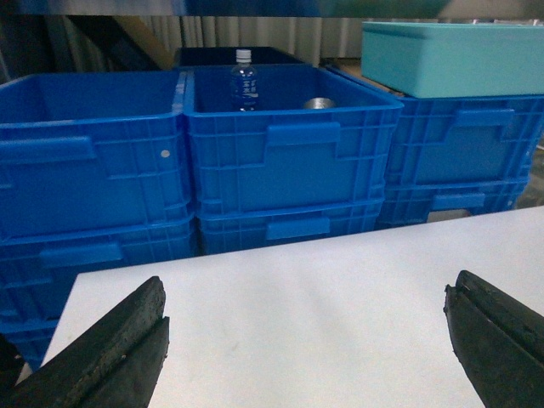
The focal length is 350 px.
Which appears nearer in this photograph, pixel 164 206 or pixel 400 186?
pixel 164 206

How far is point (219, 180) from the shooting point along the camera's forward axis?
1.625ft

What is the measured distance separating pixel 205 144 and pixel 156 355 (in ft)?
1.30

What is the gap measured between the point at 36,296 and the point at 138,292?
0.55 metres

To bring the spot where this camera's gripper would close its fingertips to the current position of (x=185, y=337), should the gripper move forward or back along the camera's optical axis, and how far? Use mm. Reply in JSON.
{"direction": "forward", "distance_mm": 295}

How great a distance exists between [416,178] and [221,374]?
463 mm

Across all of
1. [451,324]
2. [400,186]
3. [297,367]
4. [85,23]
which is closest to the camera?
[451,324]

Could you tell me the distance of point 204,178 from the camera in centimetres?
49.4

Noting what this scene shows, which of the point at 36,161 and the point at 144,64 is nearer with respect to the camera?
the point at 36,161

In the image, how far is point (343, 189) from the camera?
1.813ft

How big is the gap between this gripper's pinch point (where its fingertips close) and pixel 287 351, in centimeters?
31.0

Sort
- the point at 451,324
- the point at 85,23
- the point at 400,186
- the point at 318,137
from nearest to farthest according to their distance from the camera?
the point at 451,324 → the point at 318,137 → the point at 400,186 → the point at 85,23

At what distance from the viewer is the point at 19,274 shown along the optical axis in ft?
1.60

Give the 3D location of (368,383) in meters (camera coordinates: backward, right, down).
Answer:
(-0.347, 0.089, 0.174)

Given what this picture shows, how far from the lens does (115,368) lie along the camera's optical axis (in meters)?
0.08

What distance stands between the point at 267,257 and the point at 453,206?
378 mm

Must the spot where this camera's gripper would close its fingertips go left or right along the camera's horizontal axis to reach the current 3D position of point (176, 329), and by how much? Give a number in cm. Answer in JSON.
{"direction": "left", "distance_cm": 13.2}

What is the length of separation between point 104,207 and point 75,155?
84 mm

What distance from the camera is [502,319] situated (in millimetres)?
80

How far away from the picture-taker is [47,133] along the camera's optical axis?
400 mm

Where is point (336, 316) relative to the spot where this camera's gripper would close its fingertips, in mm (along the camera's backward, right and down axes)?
(-327, 61, 107)

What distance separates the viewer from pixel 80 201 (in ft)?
1.49

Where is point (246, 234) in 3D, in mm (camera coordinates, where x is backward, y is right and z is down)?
(-551, -55, 34)

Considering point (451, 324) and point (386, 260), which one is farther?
point (386, 260)

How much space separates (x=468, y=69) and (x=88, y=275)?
0.64 meters

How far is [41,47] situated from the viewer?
952mm

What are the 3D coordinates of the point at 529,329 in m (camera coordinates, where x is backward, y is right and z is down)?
(-0.077, 0.056, 0.026)
